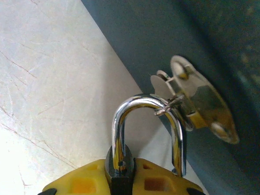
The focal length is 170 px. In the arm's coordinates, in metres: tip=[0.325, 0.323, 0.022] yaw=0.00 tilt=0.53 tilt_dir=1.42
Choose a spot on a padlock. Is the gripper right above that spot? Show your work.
Padlock: at (120, 175)
Where the gripper would land: (120, 170)
Offset right in the image ≈ -0.002 m
Offset up in the image ≈ 0.005 m, ignoring height (the point only appears below the landing spot because of the viewpoint)
Image right, in the arm's axes = (cos(yaw), sin(yaw)) = (cos(0.00), sin(0.00)) = (1.000, 0.000)
Image up, in the arm's axes = (-sin(yaw), cos(yaw)) = (0.000, 1.000)
Move = offset right × image right + offset up × image up = -0.002 × (1.000, 0.000) + 0.005 × (0.000, 1.000) = (-0.002, 0.005) m
New position = tip + move = (0.325, 0.323) + (-0.002, 0.005) = (0.323, 0.328) m
Distance to move = √((-0.002)² + 0.005²) = 0.005 m
Lined up (within 0.02 m)? 0.005 < 0.02, so yes
